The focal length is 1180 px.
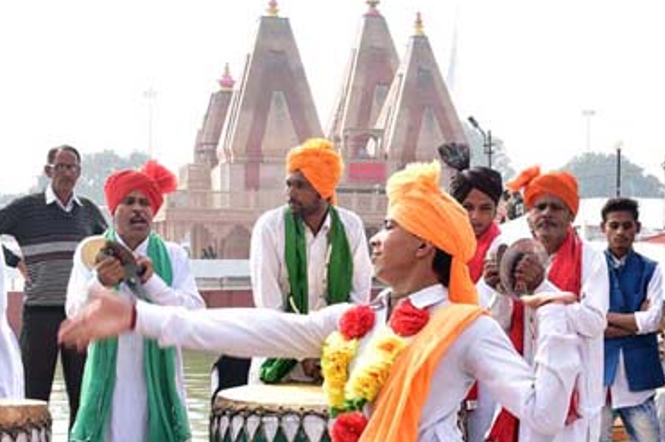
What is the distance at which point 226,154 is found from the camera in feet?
123

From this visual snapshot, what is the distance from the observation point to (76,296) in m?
5.00

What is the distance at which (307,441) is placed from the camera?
13.9 ft

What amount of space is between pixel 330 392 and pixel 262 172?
34.0 m

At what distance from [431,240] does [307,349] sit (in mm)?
544

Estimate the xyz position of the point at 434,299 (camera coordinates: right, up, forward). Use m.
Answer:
(0.26, -0.20, 2.99)

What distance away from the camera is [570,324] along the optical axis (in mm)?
2909

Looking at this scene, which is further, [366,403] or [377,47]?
[377,47]

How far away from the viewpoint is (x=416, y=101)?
37.9 m

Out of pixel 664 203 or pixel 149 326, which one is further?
pixel 664 203

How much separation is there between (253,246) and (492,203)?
3.77 feet

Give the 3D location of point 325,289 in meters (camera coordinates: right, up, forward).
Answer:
(-0.03, -0.32, 5.44)

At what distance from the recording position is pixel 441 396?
9.60 ft

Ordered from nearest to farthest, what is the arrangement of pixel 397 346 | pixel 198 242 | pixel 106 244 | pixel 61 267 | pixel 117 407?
pixel 397 346, pixel 106 244, pixel 117 407, pixel 61 267, pixel 198 242

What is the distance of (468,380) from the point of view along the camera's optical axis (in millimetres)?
3002

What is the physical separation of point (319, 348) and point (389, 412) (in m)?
0.51

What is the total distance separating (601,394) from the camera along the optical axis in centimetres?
502

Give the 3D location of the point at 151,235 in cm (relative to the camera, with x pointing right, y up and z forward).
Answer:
(-81, -7, 536)

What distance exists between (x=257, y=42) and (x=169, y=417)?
3333 cm

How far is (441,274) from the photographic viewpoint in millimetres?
3041

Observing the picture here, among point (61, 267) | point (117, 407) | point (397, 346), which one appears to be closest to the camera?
point (397, 346)

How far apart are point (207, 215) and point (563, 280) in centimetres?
3174

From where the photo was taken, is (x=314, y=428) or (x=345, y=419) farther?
(x=314, y=428)
